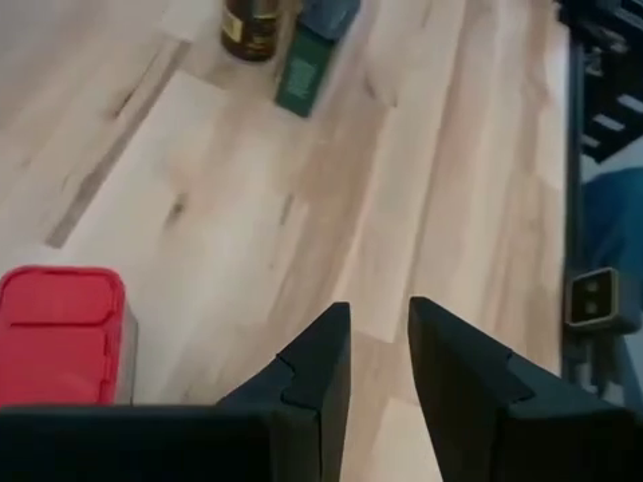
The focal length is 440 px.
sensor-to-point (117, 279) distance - 19 centimeters
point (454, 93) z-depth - 42 centimeters
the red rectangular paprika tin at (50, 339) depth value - 18 centimeters
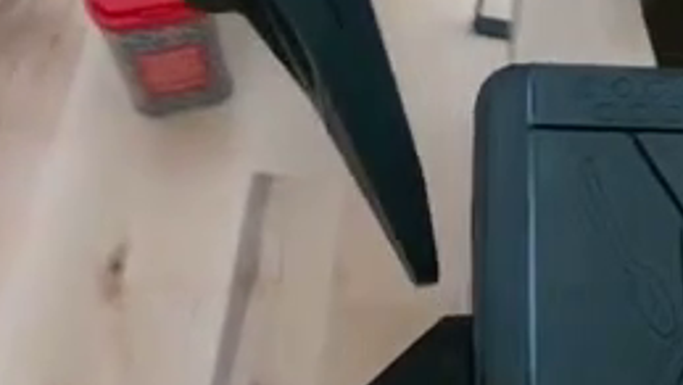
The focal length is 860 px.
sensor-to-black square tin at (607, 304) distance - 9 centimeters
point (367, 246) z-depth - 41 centimeters
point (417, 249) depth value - 13 centimeters
